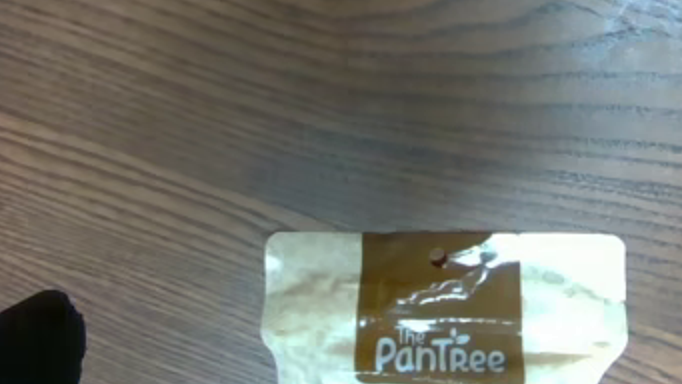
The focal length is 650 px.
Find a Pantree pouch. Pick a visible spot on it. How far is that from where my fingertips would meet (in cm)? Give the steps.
Where the fingertips would meet: at (408, 329), depth ≈ 9.5 cm
Pantree pouch: at (445, 335), depth ≈ 27.1 cm
Forward = object depth - fingertip depth = 27.1 - 9.5 = 17.6 cm
Right of the fingertips ≈ 1.4 cm
Down from the fingertips ≈ 6.4 cm
Total distance = √(forward² + right² + down²) = √(17.6² + 1.4² + 6.4²) = 18.8 cm
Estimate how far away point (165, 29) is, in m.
0.283
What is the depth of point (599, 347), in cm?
27.1
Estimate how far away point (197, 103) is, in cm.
28.7
